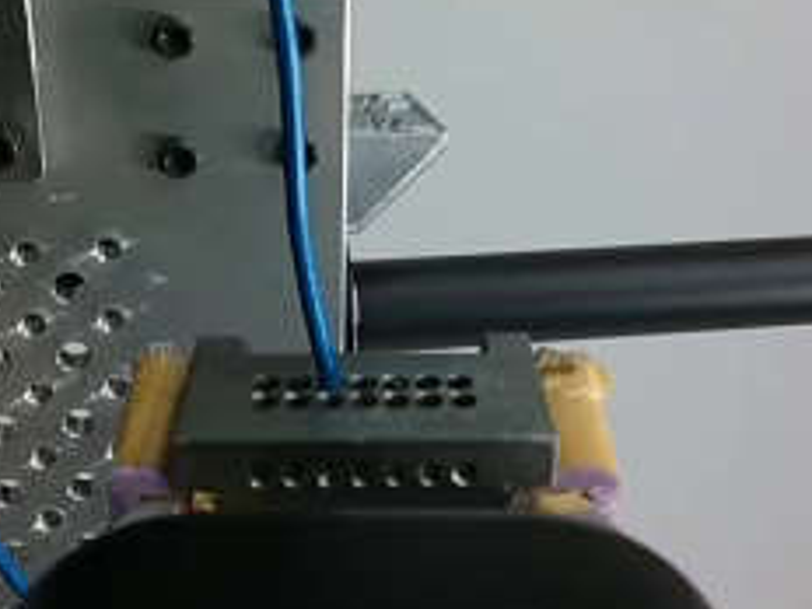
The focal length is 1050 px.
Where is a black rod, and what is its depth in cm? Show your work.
Location: (565, 295)
Endpoints: (722, 242), (726, 325)
Span in pixels = √((726 - 722)² + (325 - 242)²) = 83 px
Real span ≈ 2.7 cm
Depth = focal length × real span / span in pixels = 1050 × 2.7 / 83 = 34.2 cm
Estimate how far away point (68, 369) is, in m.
0.279
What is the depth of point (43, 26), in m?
0.249
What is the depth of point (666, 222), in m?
0.343
